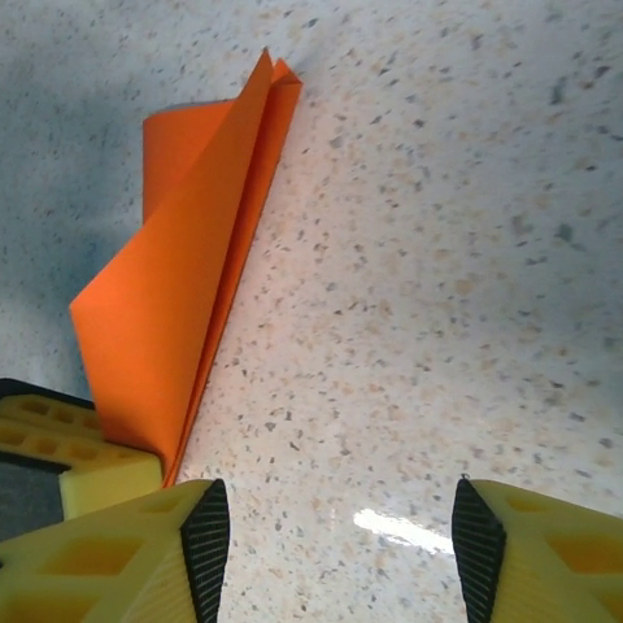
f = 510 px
Query: In the wrist-mounted camera's picture, how far above or below the tool's aim does the paper seen at (x=195, y=273) appear?
Result: up: 0.5 inches
Query: left/right distance from the fingertips to the paper seen at (x=195, y=273)
A. right: 1.8 inches B. left: 1.8 inches
Result: B.
Query: How far must the end effector move forward until its tips are level with the paper seen at (x=195, y=273)?
A. 3.2 inches B. 1.9 inches
Result: A.
